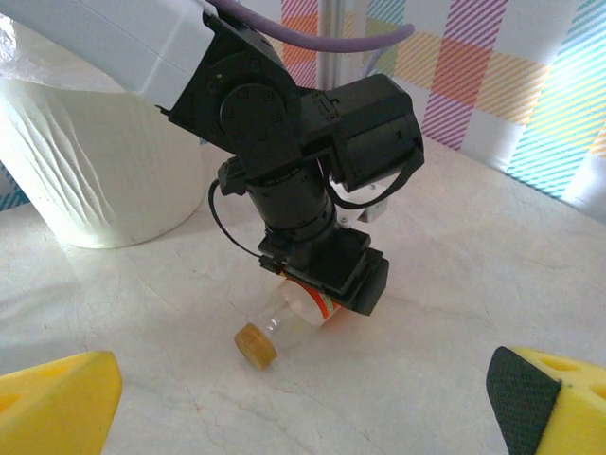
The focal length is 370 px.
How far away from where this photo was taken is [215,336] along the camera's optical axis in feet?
1.242

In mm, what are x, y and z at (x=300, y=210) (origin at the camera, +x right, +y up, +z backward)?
(1, 13, -265)

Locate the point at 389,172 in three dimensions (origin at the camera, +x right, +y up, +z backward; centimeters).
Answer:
(6.4, 3.9, -26.0)

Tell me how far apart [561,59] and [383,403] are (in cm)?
48.1

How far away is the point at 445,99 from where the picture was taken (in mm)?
633

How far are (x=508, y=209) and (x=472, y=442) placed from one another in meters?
0.340

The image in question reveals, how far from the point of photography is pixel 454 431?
1.013ft

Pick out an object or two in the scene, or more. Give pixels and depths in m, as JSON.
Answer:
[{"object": "bin", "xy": [96, 171], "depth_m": 0.393}]

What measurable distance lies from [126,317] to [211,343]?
10.2 cm

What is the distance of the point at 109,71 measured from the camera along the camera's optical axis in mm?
180

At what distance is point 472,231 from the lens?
49.2cm

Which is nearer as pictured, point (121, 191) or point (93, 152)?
point (93, 152)

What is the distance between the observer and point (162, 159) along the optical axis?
433mm

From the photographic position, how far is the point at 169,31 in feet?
0.570

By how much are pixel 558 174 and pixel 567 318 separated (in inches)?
9.53

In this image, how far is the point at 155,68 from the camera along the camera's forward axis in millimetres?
182

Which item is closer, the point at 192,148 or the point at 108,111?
the point at 108,111

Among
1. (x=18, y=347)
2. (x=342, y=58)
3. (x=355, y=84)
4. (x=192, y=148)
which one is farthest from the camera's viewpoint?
(x=342, y=58)
